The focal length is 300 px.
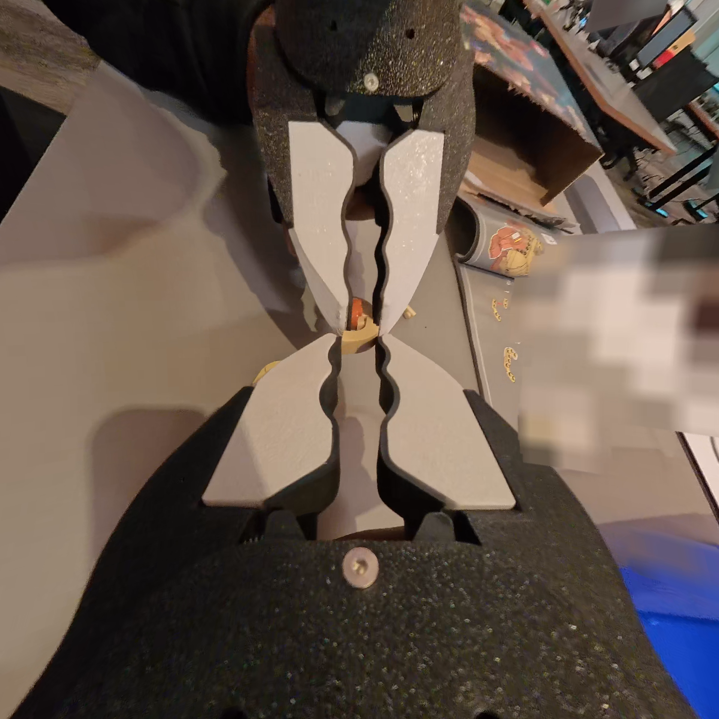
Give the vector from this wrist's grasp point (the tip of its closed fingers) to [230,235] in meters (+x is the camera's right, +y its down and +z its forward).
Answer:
(-0.088, -0.075, 0.063)

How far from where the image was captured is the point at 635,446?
28.8 cm

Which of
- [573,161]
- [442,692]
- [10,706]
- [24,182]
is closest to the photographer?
[442,692]

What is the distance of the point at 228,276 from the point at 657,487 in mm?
404

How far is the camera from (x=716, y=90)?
4635mm

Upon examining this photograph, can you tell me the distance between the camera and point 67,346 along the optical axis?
14.6cm

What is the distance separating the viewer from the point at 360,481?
0.572 feet

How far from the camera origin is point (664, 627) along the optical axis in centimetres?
15.9

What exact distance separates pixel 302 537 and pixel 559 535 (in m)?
0.050

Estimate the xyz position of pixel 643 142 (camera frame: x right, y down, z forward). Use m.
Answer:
(1.915, -1.463, 2.036)

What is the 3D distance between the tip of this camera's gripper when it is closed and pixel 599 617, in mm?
115

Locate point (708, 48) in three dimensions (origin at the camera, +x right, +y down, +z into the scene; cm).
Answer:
(526.6, -470.1, 455.4)

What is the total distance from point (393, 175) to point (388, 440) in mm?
114

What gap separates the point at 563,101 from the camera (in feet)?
1.309

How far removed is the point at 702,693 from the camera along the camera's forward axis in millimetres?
186

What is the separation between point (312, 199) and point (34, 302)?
0.478 feet

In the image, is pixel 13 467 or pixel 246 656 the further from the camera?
pixel 13 467

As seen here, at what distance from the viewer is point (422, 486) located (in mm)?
67

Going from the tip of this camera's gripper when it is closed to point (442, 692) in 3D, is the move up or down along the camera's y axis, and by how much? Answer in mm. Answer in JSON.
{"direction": "down", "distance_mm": 52}

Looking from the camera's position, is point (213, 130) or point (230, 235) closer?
point (230, 235)

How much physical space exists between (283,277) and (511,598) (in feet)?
0.667

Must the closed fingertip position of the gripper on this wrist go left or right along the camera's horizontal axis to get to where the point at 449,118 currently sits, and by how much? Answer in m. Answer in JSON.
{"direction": "right", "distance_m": 0.038}

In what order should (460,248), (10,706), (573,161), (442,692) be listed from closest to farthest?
(442,692)
(10,706)
(460,248)
(573,161)

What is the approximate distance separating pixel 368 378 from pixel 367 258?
4.19 inches

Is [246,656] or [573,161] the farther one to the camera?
[573,161]

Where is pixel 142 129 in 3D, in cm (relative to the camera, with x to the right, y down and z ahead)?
(-15.3, -16.2, 21.3)

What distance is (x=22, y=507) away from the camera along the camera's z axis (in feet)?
0.390
